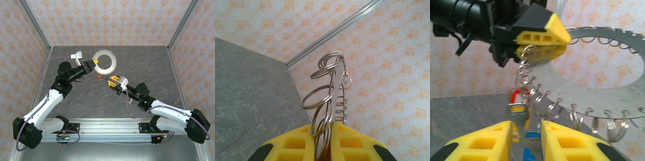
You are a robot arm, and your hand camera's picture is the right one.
the keys at (518,113) along-axis offset from the fingertips ... 45 millimeters
lateral correction for the keys at (518,113) ... Left 9 millimeters
